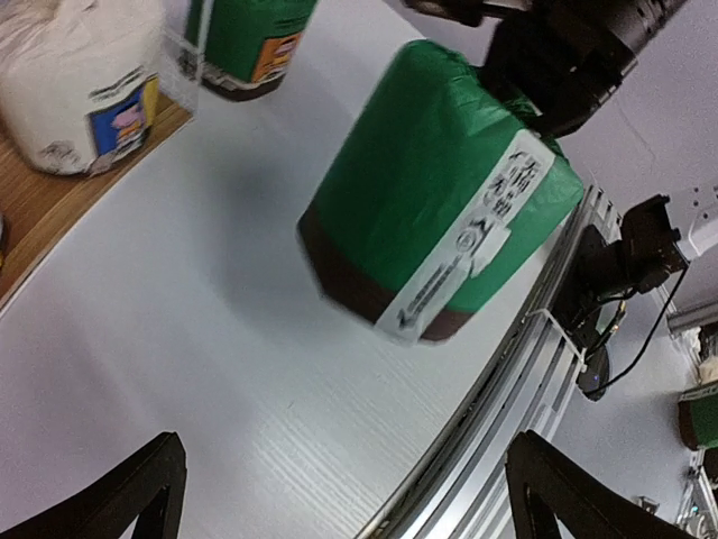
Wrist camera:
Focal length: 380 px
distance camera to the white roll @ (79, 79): 16.2 centimetres
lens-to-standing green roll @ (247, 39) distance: 27.3 centimetres
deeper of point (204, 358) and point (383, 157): point (204, 358)
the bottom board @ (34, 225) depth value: 21.4 centimetres
